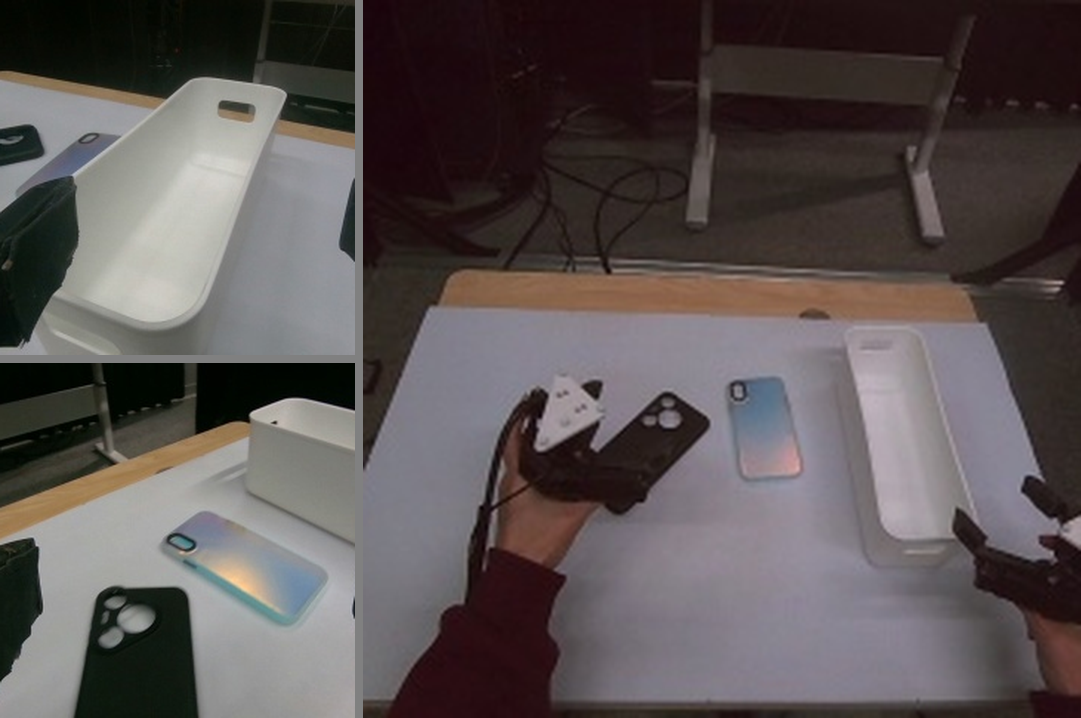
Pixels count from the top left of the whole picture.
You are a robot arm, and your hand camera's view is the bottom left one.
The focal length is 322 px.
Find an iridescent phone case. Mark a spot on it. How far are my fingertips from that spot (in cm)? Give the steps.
Where the fingertips would meet: pixel (196, 559), depth ≈ 11.2 cm
Iridescent phone case: pixel (246, 564), depth ≈ 29.7 cm
Ahead = object depth - fingertip depth = 29.7 - 11.2 = 18.5 cm
Right of the fingertips ≈ 6.4 cm
Down from the fingertips ≈ 1.6 cm
Distance = sqrt(ahead^2 + right^2 + down^2) = sqrt(18.5^2 + 6.4^2 + 1.6^2) = 19.6 cm
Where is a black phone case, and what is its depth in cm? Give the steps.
Pixel: (139, 659)
Opposite edges: (86, 652), (191, 652)
Size in the image = 191 - 86 = 105 px
Actual size ≈ 7.4 cm
Distance = focal length * actual size / size in the image = 322 * 7.4 / 105 = 22.7 cm
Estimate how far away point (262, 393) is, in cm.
127.5
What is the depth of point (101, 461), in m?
1.85
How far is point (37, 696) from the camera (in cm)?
21.2
